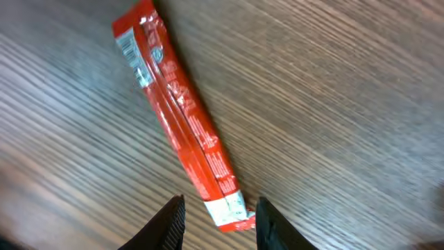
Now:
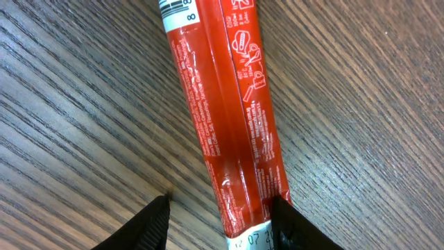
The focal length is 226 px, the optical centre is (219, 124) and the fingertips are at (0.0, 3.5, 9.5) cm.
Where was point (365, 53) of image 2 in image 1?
[281, 77]
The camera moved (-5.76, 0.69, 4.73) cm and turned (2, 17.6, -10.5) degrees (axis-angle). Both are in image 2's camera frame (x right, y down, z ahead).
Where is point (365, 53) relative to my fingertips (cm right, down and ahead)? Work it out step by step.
Match in image 1: (281, 77)
Lens distortion: small
Without the rotation = (281, 77) rotated by (-2, -17.6, 10.5) degrees = (217, 92)
Parallax in x = 217 - 365 = -148 px
Pixels from centre = 217 - 219 = -2 px
Depth = (focal length * move right - pixels from centre * move ahead) / parallax = (226 * (-5.76) - (-2) * 4.73) / (-148) = (-1301.76 - (-9.46)) / (-148) = -1292.3 / (-148) = 8.7 cm
Right of the camera = (x - centre x) * depth / focal length = (365 - 219) * 8.7 / 226 = 5.6 cm
Down from the camera = (y - centre y) * depth / focal length = (53 - 124) * 8.7 / 226 = -2.7 cm
From the fingertips = (right, down, depth) - fingertips = (5.6, -2.7, 8.7) - (0.0, 3.5, 9.5) = (5.6, -6.2, -0.8) cm
Would the fingertips close on that exact spot? no
